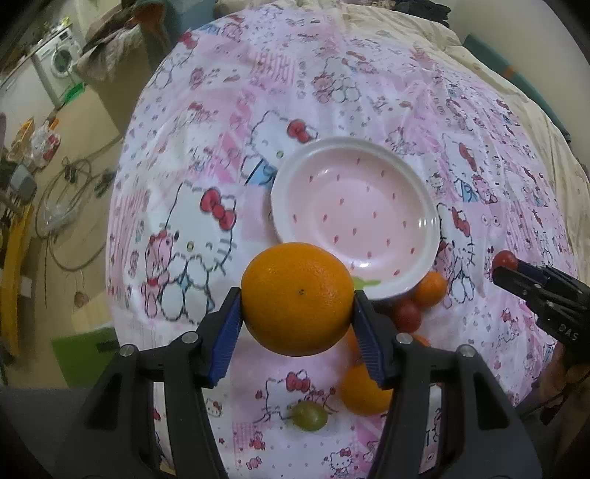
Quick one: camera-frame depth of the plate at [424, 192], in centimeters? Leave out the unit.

25.4

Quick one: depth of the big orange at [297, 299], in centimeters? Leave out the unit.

9.8

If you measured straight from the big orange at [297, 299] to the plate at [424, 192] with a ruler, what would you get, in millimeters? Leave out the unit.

242

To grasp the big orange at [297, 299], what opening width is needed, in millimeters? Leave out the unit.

55

